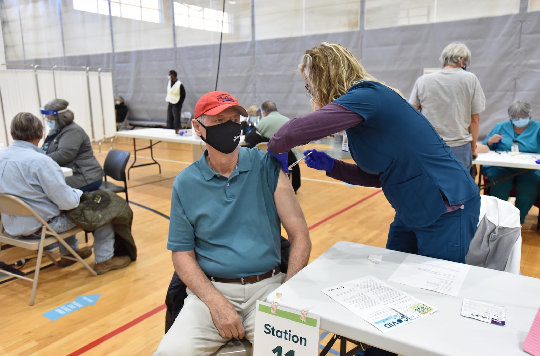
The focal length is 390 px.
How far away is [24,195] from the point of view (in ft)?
8.47

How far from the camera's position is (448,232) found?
1.36 meters

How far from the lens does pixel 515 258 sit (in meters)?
1.54

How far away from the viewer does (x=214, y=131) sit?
5.41 feet

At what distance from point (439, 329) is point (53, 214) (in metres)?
2.58

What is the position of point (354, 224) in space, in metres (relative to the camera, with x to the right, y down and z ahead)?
(0.86, 0.47, 4.02)

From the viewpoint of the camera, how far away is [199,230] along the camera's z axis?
5.16ft

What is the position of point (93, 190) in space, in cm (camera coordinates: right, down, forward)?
(-165, 11, 367)

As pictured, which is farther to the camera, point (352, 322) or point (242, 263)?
point (242, 263)

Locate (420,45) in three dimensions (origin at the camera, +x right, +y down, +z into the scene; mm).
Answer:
(2725, -2398, 7121)

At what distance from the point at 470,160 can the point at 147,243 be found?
282 cm

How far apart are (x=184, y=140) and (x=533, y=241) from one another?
4.04 meters

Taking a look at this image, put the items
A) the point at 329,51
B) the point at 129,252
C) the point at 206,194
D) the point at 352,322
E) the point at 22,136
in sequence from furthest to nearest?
the point at 129,252
the point at 22,136
the point at 206,194
the point at 329,51
the point at 352,322

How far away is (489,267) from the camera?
5.22 feet

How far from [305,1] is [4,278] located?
7541 mm

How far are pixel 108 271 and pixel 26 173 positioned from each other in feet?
3.09

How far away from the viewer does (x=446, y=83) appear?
2.74 metres

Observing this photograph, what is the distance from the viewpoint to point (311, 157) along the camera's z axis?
5.45 ft

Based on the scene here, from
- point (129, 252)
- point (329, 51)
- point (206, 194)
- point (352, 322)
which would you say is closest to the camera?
point (352, 322)

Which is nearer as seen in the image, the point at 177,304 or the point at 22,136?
the point at 177,304

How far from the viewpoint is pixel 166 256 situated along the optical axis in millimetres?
3312

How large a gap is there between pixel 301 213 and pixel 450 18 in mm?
6543

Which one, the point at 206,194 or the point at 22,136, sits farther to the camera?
the point at 22,136
